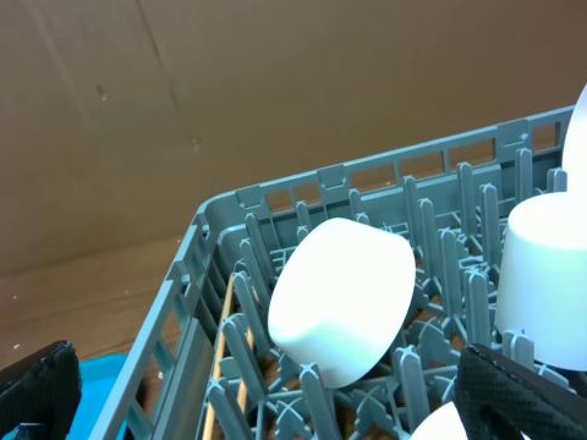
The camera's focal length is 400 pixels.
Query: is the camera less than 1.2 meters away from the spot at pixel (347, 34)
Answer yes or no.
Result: Yes.
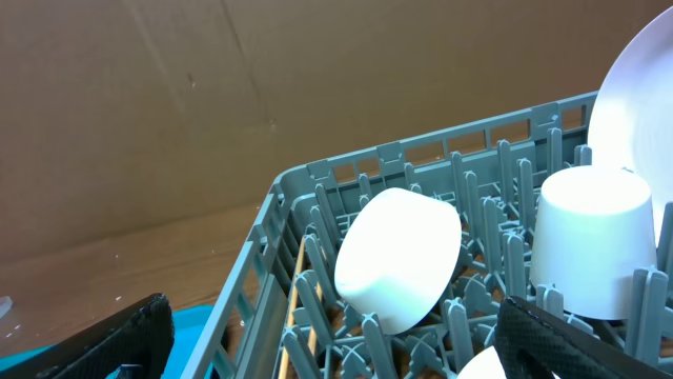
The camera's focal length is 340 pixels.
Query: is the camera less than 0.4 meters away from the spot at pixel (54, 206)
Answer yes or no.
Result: No.
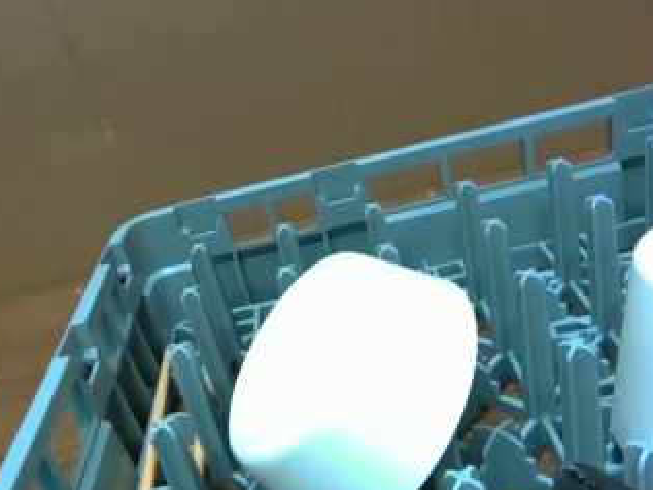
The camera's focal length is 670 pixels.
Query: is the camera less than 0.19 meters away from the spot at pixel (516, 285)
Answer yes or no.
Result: No.
